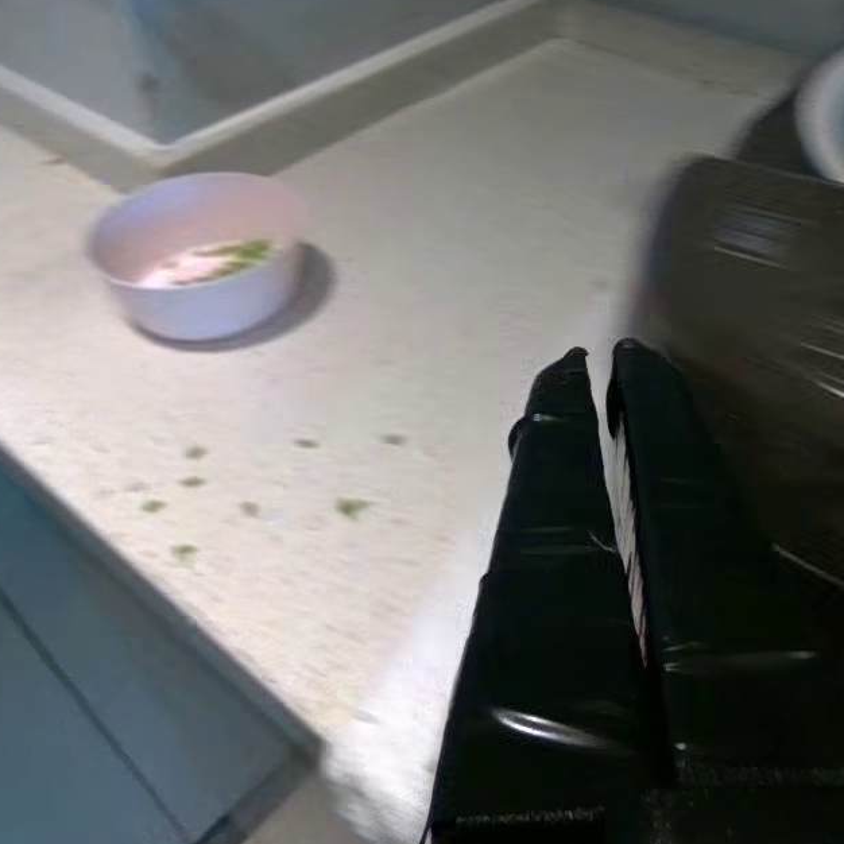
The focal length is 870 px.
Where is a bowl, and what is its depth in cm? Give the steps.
Position in the image: (215, 206)
Opposite edges: (88, 256), (302, 256)
Size in pixels = 302 - 88 = 214 px
Actual size ≈ 11.8 cm
Depth = focal length × actual size / size in pixels = 870 × 11.8 / 214 = 48.0 cm
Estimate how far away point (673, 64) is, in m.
0.73
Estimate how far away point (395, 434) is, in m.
0.43
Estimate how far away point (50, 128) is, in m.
0.61
